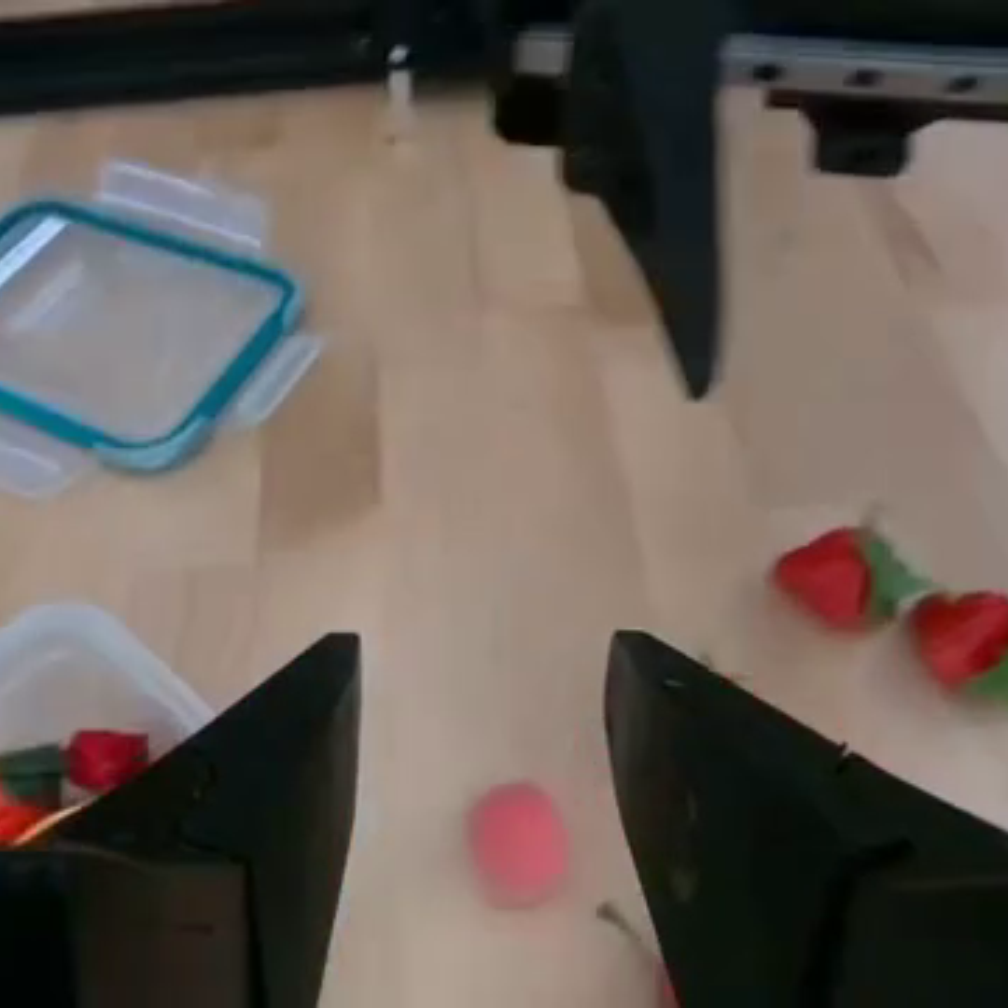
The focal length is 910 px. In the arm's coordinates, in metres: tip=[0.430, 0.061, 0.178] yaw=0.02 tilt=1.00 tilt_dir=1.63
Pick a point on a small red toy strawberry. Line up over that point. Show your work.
Small red toy strawberry: pixel (847, 575)
Spot straight below the gripper: (490, 971)
Error right in the image ≈ 0.120 m
Error up in the image ≈ 0.108 m
Image right, in the arm's axes = (cos(yaw), sin(yaw)) = (cos(0.02), sin(0.02)) = (1.000, 0.020)
Image up, in the arm's axes = (-sin(yaw), cos(yaw)) = (-0.020, 1.000)
Move = error right × image right + error up × image up = 0.120 × (1.000, 0.020) + 0.108 × (-0.020, 1.000) = (0.118, 0.110) m
Goal = tip + move = (0.430, 0.061) + (0.118, 0.110) = (0.548, 0.171) m
Distance to move = √(0.118² + 0.110²) = 0.161 m
Lined up before moving (within 0.02 m)? 0.161 ≥ 0.02, so no
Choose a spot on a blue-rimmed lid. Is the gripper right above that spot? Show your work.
Blue-rimmed lid: pixel (93, 323)
Spot straight below the gripper: (490, 971)
Error right in the image ≈ -0.161 m
Error up in the image ≈ 0.262 m
Image right, in the arm's axes = (cos(yaw), sin(yaw)) = (cos(0.02), sin(0.02)) = (1.000, 0.020)
Image up, in the arm's axes = (-sin(yaw), cos(yaw)) = (-0.020, 1.000)
Move = error right × image right + error up × image up = -0.161 × (1.000, 0.020) + 0.262 × (-0.020, 1.000) = (-0.166, 0.259) m
Goal = tip + move = (0.430, 0.061) + (-0.166, 0.259) = (0.264, 0.320) m
Distance to move = √((-0.166)² + 0.259²) = 0.308 m
Lined up (within 0.02 m)? 0.308 ≥ 0.02, so no
